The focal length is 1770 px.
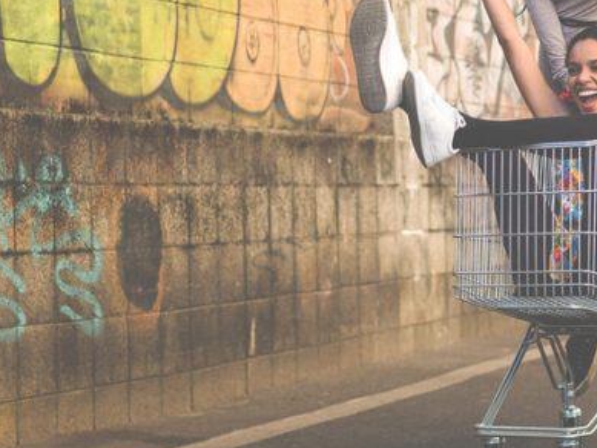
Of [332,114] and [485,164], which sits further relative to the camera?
[332,114]

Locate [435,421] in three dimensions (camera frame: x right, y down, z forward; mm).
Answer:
(588, 849, 7619)

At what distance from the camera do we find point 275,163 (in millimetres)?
9180

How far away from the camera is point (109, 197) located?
7757 mm

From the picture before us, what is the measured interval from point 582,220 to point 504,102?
8585mm

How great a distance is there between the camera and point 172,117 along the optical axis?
337 inches

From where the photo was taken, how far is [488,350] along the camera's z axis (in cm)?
1094

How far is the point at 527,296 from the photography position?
5.45m

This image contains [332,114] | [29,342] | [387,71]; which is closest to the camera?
[387,71]

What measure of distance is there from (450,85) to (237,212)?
13.3 ft

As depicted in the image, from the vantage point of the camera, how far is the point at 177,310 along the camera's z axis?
8222 mm

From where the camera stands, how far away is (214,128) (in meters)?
8.60

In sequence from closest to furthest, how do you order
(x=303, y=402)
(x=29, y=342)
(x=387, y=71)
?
(x=387, y=71) < (x=29, y=342) < (x=303, y=402)

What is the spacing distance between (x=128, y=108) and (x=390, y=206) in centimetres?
281

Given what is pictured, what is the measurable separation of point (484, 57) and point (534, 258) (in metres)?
7.98

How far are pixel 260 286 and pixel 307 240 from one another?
0.62 m

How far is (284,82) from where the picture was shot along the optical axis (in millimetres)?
9718

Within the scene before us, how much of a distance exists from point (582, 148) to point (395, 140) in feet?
17.9

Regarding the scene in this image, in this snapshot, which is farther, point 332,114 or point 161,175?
point 332,114

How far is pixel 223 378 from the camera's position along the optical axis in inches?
337

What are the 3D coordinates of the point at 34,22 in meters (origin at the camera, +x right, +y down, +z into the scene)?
(-1.11, -0.85, 7.53)

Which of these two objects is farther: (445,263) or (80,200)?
(445,263)

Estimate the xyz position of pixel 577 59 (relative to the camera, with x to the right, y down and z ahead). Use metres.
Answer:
(0.93, -0.55, 5.82)
